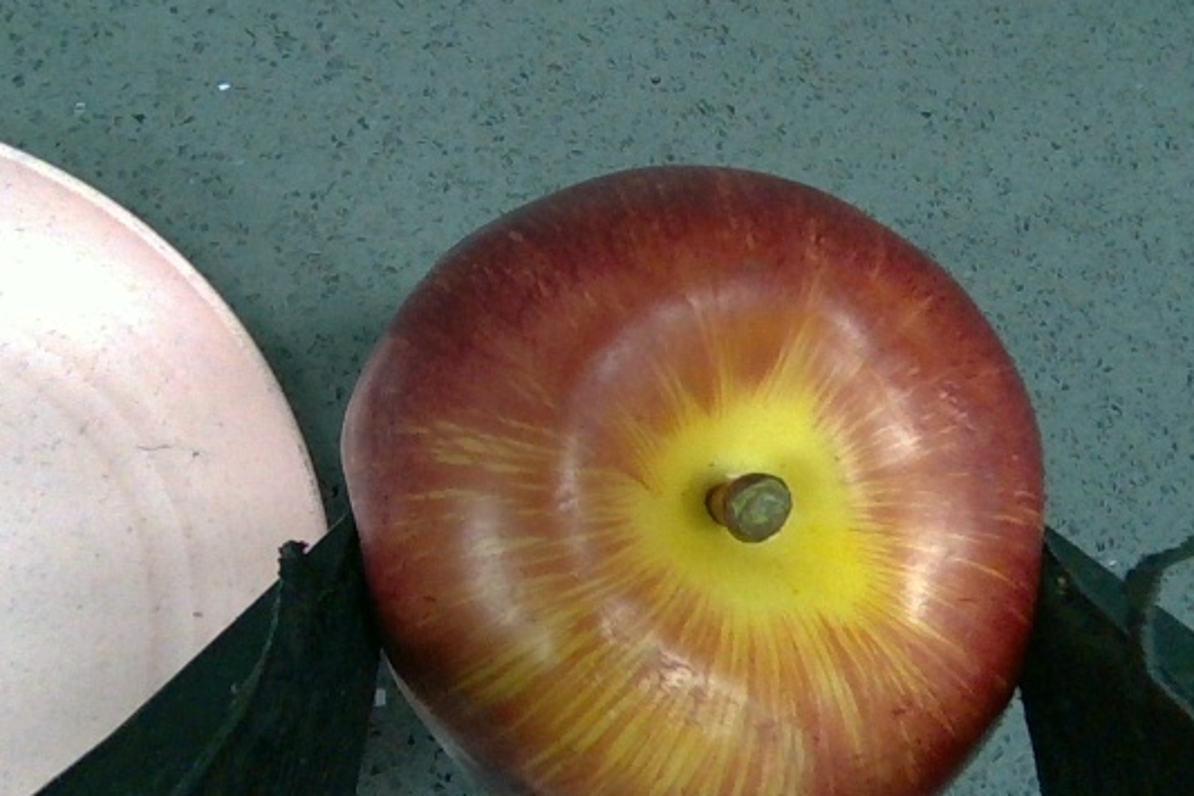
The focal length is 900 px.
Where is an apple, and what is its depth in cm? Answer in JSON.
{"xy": [691, 454], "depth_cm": 8.1}
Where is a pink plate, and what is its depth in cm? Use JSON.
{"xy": [99, 469], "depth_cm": 18.5}
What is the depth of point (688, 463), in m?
0.081
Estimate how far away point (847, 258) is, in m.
0.088
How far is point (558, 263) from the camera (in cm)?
8.6
